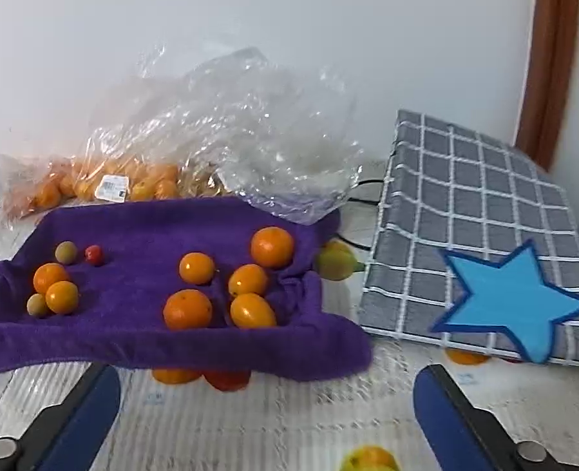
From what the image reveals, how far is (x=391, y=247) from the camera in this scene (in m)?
0.383

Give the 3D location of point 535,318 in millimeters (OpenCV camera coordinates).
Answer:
(219, 70, 297)

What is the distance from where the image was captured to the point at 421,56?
20.52 inches

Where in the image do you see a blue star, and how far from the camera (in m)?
(515,300), 0.318 m

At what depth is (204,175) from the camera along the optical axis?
500 mm

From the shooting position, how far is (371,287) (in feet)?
1.121

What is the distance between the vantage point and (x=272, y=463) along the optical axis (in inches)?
9.22

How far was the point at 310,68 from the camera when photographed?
21.13 inches

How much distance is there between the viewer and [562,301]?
30.7 centimetres

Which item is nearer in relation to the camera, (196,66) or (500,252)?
(500,252)

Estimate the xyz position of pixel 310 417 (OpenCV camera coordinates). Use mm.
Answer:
(17, 130, 264)

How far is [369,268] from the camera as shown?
372 millimetres

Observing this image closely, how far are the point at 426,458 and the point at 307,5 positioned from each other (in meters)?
0.534

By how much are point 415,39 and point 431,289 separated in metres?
0.375

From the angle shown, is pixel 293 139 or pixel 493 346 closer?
pixel 493 346

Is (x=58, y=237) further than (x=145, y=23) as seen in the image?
No

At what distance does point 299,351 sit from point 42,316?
260 mm

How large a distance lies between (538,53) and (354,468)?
605 mm
